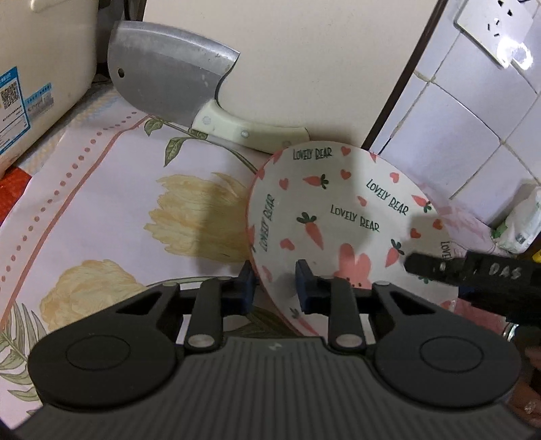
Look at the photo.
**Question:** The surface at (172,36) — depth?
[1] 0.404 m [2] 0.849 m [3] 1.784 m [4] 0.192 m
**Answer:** [4]

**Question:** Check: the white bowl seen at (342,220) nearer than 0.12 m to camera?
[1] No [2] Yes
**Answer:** [1]

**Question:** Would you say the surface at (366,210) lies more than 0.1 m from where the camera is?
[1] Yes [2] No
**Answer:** [1]

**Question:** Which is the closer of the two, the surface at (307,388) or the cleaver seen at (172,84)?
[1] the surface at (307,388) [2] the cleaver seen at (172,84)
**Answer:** [1]

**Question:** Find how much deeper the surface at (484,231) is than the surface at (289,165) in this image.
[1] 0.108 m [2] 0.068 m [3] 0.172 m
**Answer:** [1]

